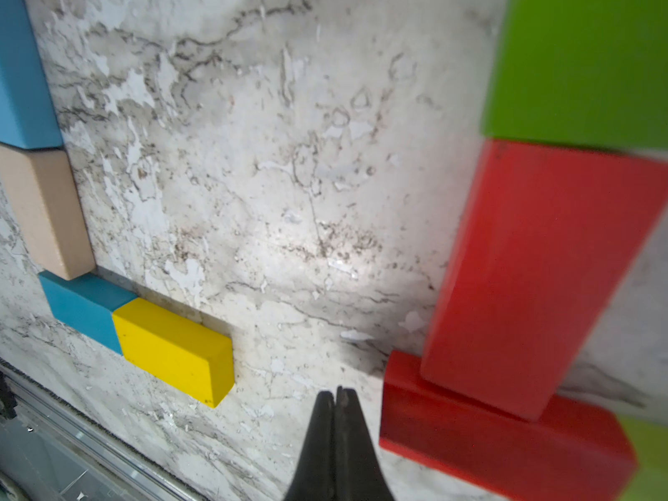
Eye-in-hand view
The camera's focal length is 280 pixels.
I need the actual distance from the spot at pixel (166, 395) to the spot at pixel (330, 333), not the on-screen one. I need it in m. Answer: The straight-line distance between the spot at pixel (166, 395) and the spot at pixel (330, 333) is 0.140 m.
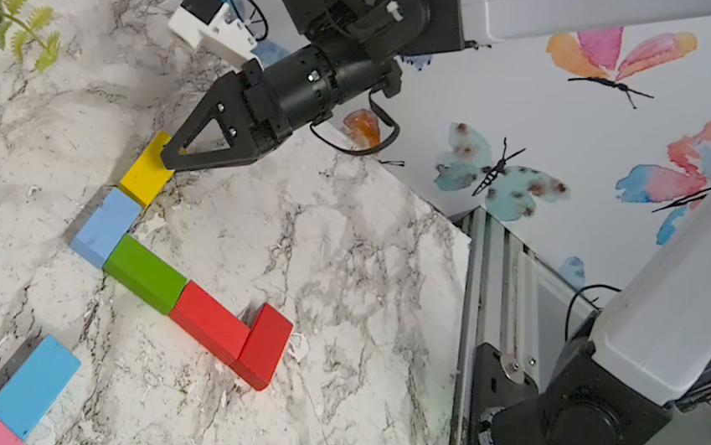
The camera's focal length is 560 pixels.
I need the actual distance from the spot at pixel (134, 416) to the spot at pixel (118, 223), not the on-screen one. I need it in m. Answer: The straight-line distance between the spot at pixel (134, 416) and the spot at pixel (118, 223) is 0.132 m.
